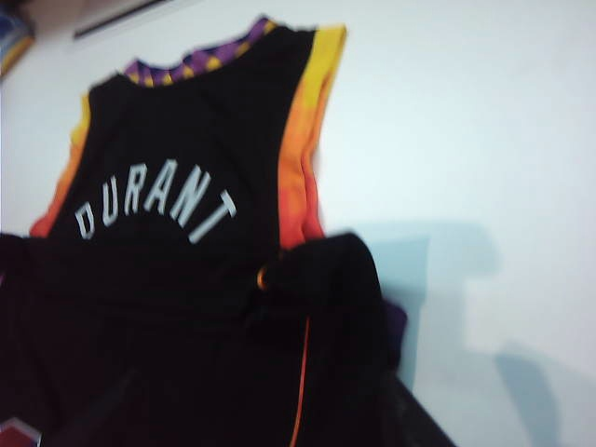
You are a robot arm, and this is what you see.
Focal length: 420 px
Question: Depth-wise, the spot at pixel x=36, y=56 or the jersey located at x=177, y=126: which comes first?
Answer: jersey located at x=177, y=126

Question: Please identify which of the spot at pixel x=119, y=399 and the spot at pixel x=169, y=426 is nearest the camera.
Answer: spot at pixel x=119, y=399

Question: In this picture, how far from the camera is the spot at pixel x=226, y=60, in centimeters? No need to be exact. Digits only.
Answer: 34

Question: what is distance between the spot at pixel x=226, y=60 and the jersey located at x=177, y=126
Give it in centimeters. No need to be exact. Digits only.
Answer: 7

Question: What's the depth to the spot at pixel x=47, y=386, in centimeters? No need to be exact. Digits only.
Answer: 32

Question: How much distance separates the camera from the spot at pixel x=99, y=250, in centimeters? No need to be exact. Digits only.
Answer: 35

